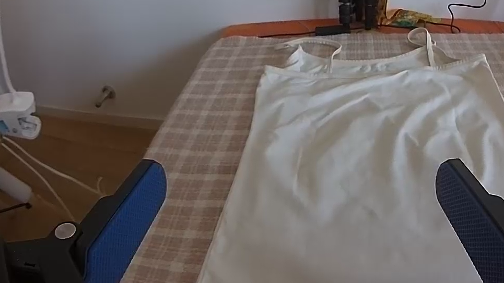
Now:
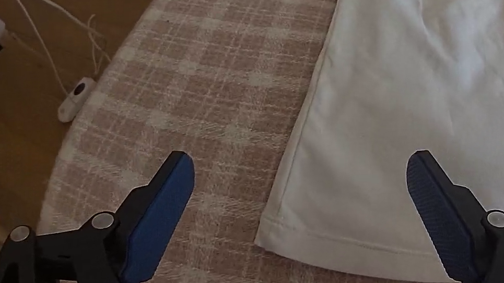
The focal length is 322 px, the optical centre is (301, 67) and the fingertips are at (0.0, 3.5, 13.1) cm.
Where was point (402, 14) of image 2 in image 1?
[276, 179]
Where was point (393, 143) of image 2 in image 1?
[262, 266]
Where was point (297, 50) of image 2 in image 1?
[211, 213]
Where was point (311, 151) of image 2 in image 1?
[211, 274]
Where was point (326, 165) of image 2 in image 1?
[220, 281]
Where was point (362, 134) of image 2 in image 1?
[242, 262]
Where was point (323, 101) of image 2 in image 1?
[219, 245]
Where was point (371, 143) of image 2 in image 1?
[246, 267]
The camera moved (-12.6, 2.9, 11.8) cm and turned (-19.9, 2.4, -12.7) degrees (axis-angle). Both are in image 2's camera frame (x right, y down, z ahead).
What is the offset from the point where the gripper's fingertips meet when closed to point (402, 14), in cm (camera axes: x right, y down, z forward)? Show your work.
Same point in image 1: (276, 179)
Lens distortion: small
With the camera's turn undone = (276, 179) rotated by (19.9, -2.4, 12.7) degrees = (253, 55)
Parallax in x = 253 - 402 = -149 px
Pixels from centre = 253 - 301 = -48 px
Depth = (focal length · move right - pixels from centre · move ahead) / parallax = (322 · (-12.6) - (-48) · 11.8) / (-149) = (-4057.2 - (-566.4)) / (-149) = -3490.8 / (-149) = 23.4 cm
Right of the camera ≈ 7.7 cm
Down from the camera ≈ -4.0 cm
From the fingertips = (right, down, depth) - fingertips = (7.7, -4.0, 23.4) - (0.0, 3.5, 13.1) = (7.7, -7.5, 10.3) cm
Between the fingers? no
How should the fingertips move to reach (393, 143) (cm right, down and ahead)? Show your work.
Same point in image 1: (262, 266)
Lens distortion: too large to triangulate
Depth ≈ 17.0 cm
Right of the camera ≈ 5.1 cm
Down from the camera ≈ 4.2 cm
From the fingertips = (right, down, depth) - fingertips = (5.1, 4.2, 17.0) - (0.0, 3.5, 13.1) = (5.1, 0.7, 3.9) cm
Between the fingers? no
